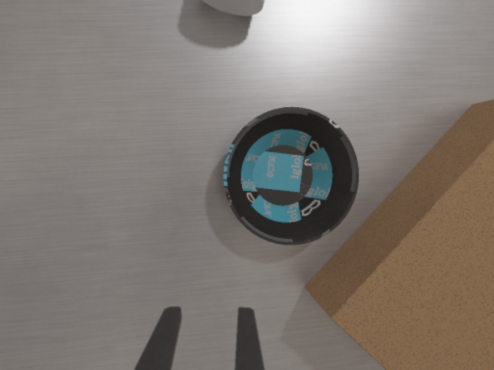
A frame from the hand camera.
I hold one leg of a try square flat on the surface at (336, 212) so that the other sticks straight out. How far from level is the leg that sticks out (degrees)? 36°
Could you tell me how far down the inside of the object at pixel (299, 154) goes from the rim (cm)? 3.7 centimeters
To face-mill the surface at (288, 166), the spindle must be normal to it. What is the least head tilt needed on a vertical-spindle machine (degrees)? 0°
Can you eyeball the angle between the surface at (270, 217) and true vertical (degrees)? 36°
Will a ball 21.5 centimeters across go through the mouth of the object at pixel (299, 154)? No
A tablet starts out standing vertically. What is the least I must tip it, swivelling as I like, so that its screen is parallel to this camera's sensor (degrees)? 83°
